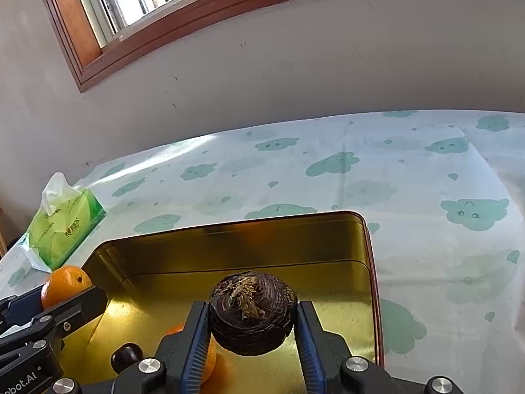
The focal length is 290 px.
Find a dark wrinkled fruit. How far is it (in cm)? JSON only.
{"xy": [252, 307], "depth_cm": 10.7}
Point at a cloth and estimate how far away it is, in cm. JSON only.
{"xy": [500, 221], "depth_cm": 17.5}
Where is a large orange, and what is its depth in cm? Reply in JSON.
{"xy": [67, 281], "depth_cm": 15.4}
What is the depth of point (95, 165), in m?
0.938
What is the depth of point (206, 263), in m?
0.246
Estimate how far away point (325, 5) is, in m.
0.396
